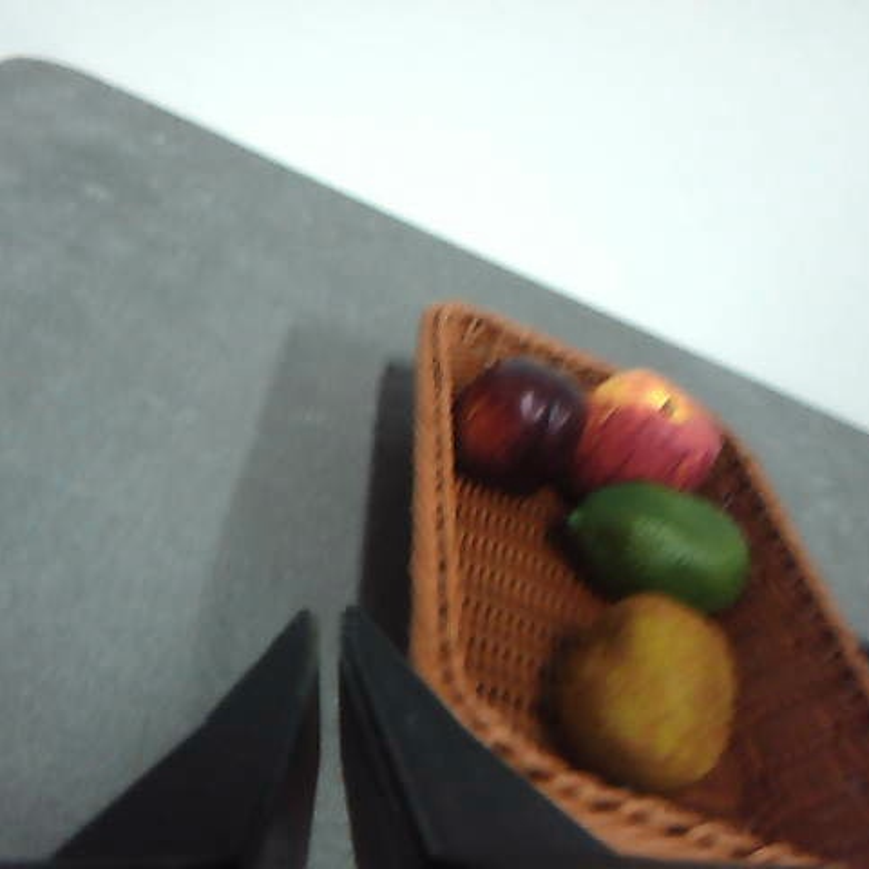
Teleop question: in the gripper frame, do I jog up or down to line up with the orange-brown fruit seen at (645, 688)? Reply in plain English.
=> For pointing at the orange-brown fruit seen at (645, 688), the required vertical shift in gripper coordinates is down.
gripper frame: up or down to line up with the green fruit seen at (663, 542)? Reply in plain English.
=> In the end effector's frame, pointing straight at the green fruit seen at (663, 542) requires the gripper to move down.
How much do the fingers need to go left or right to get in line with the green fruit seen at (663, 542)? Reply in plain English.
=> The TCP must translate sideways to align with the green fruit seen at (663, 542), by 14.1 cm right.
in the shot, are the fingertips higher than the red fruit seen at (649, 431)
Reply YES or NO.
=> NO.
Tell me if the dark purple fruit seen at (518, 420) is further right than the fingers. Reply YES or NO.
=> YES
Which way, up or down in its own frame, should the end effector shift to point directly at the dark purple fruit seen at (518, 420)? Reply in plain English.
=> In the gripper's frame, the vertical direction toward the dark purple fruit seen at (518, 420) is down.
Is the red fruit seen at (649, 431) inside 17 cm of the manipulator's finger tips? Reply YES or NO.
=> NO
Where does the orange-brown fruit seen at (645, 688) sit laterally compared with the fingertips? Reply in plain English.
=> Relative to the jaws, the side-to-side position of the orange-brown fruit seen at (645, 688) is 10.4 cm right.
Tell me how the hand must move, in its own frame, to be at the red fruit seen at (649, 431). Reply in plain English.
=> The hand-frame displacement from the fingertips to the red fruit seen at (649, 431) is 14.9 cm right, 6.3 cm down and 25.9 cm forward.
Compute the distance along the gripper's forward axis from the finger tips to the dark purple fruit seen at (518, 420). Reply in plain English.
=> The approach depth from the fingertips to the dark purple fruit seen at (518, 420) is about 25.0 cm.
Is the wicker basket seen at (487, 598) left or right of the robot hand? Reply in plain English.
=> To bring the tool in line with the wicker basket seen at (487, 598), nudge it right.
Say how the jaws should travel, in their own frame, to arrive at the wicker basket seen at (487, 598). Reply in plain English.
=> The fingertips will meet the wicker basket seen at (487, 598) after a gripper-frame move of 6.5 cm right, 11.3 cm down and 19.3 cm forward.
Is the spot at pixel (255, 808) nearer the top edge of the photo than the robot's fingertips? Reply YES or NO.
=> NO.
